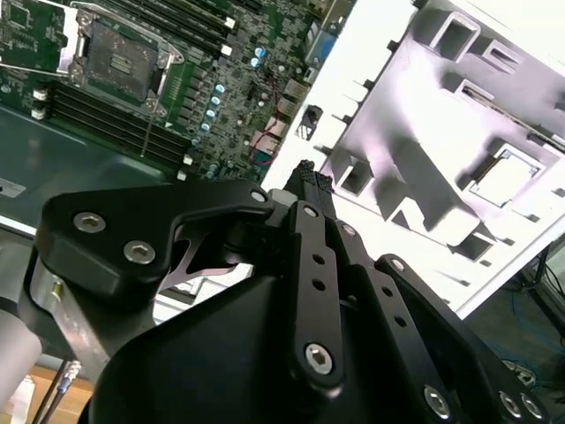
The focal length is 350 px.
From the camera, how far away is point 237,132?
353 millimetres

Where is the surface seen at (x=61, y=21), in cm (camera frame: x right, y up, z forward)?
(-19.4, 16.7, 30.6)

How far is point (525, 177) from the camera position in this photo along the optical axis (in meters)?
0.366

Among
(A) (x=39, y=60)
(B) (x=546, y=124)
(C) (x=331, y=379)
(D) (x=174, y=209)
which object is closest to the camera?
(C) (x=331, y=379)

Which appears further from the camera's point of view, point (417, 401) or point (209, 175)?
point (209, 175)

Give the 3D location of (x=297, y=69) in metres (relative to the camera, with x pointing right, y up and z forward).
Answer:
(0.015, 0.124, 0.308)

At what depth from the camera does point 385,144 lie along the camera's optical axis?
14.54 inches

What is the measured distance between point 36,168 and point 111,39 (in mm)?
132

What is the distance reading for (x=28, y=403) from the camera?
80.5 cm

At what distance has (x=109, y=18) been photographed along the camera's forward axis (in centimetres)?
30.2

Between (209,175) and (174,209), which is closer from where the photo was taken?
(174,209)

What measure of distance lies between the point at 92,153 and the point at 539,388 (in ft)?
8.337

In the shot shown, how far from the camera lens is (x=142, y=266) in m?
0.070

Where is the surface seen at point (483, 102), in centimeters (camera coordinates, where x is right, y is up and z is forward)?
(19.0, 10.1, 32.5)

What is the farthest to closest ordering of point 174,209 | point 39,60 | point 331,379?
1. point 39,60
2. point 174,209
3. point 331,379

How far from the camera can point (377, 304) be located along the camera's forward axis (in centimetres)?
8.6

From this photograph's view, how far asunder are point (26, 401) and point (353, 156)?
932mm

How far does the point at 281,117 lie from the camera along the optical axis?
12.58 inches

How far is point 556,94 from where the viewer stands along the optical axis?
0.336m

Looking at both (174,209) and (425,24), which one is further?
(425,24)

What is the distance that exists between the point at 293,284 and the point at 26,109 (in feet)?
1.286

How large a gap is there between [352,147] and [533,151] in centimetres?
19.1

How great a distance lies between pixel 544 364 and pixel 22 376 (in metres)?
2.312
